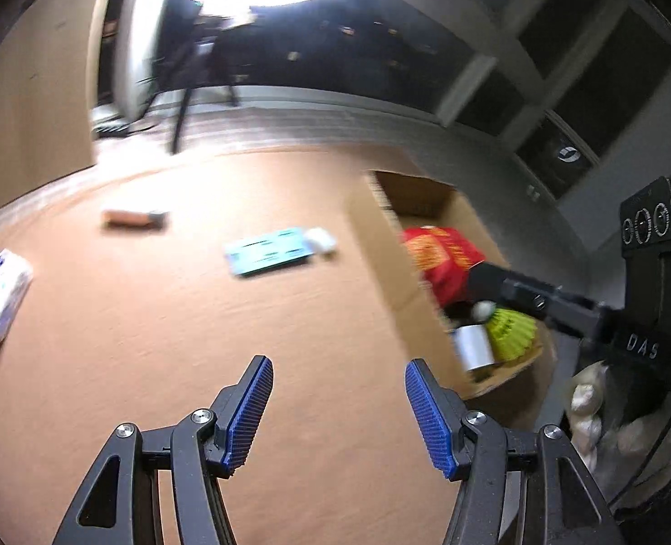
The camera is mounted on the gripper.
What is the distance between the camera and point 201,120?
371 mm

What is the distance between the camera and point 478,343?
267 mm

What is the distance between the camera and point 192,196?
278 mm

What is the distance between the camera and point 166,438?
60 mm

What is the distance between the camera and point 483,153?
883 mm

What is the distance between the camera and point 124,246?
215 mm

